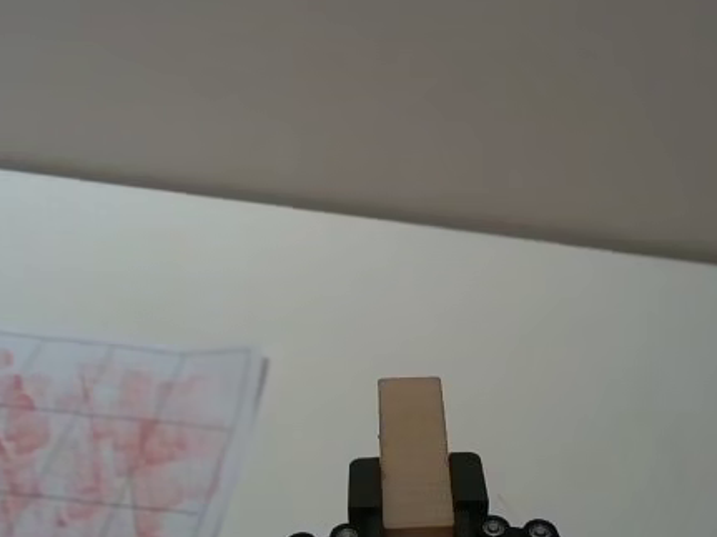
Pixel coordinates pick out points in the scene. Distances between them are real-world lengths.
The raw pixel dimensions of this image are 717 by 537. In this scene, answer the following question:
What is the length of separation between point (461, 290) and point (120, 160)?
0.209 m

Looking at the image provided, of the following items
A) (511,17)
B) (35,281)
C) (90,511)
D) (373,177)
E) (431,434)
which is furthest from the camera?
(373,177)

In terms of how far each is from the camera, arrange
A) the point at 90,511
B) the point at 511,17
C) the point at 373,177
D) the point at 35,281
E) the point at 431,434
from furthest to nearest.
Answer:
the point at 373,177, the point at 35,281, the point at 511,17, the point at 90,511, the point at 431,434

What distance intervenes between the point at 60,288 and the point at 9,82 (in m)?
0.129

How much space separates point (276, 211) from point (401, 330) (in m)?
0.109

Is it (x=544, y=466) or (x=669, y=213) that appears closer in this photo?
(x=544, y=466)

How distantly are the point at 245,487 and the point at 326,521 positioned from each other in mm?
34

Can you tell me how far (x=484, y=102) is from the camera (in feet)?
1.055

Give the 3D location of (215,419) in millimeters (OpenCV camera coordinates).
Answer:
(-58, 62, 266)

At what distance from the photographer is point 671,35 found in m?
0.285

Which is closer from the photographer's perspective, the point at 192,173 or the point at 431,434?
the point at 431,434

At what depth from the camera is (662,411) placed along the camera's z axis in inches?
10.68

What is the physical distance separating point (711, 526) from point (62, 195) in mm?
358

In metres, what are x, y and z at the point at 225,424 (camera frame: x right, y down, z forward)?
(-0.054, 0.063, 0.265)

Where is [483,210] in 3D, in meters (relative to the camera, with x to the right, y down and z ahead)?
(0.068, -0.031, 0.357)

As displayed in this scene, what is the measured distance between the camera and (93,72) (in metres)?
0.355

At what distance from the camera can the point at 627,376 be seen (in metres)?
0.284

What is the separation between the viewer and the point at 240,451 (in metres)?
0.256

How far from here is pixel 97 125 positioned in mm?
374

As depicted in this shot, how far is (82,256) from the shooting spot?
1.110 ft

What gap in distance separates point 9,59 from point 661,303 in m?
0.360

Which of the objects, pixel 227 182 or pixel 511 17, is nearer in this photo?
pixel 511 17

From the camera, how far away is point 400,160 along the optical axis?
349mm
